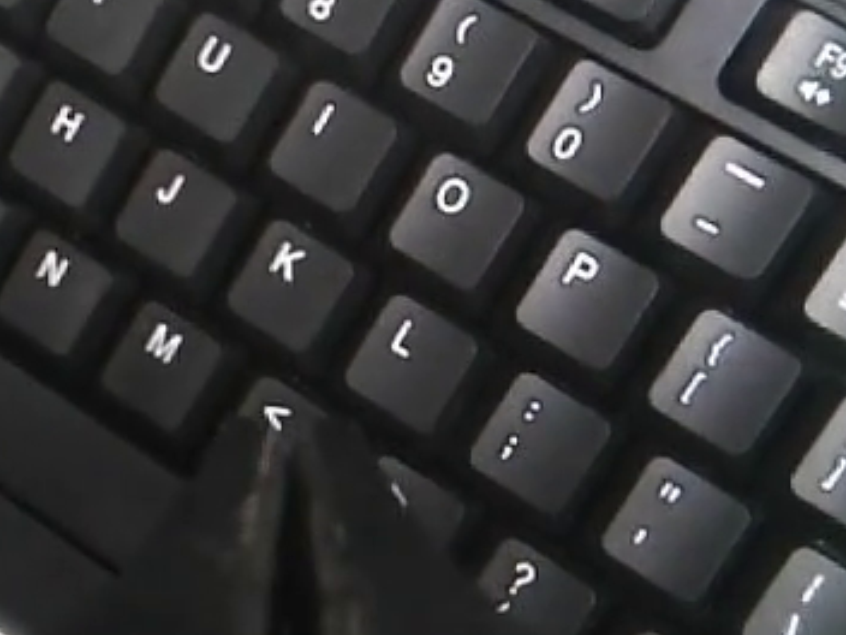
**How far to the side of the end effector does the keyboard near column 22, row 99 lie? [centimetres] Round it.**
4 cm left.

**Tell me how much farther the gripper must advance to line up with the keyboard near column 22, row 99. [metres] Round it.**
0.07 m.

